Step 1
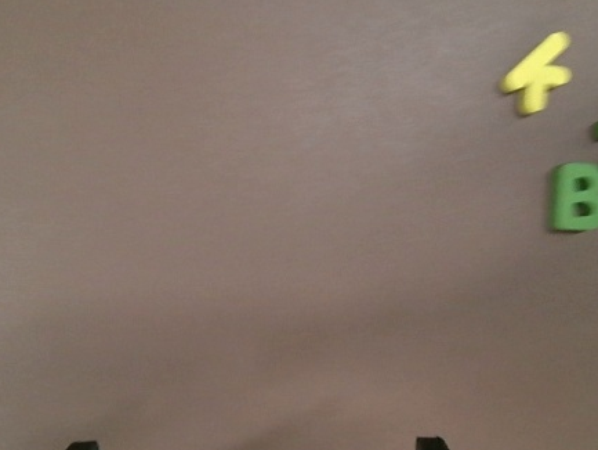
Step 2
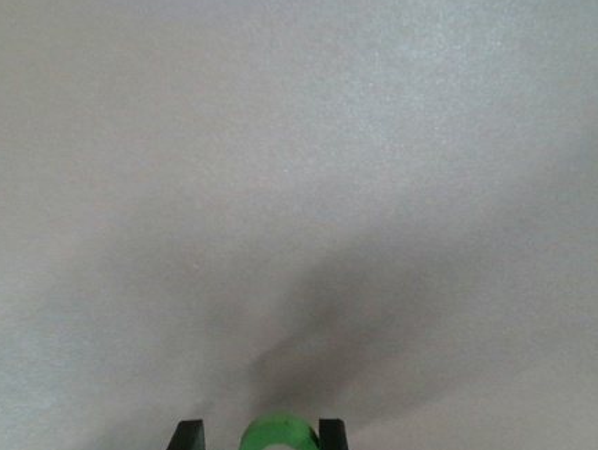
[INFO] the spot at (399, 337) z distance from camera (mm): 171
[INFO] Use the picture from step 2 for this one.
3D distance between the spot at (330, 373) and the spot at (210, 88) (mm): 99
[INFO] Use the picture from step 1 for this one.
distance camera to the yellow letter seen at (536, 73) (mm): 247
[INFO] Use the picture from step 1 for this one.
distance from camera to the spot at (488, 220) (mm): 254
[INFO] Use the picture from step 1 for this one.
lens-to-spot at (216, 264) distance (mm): 242
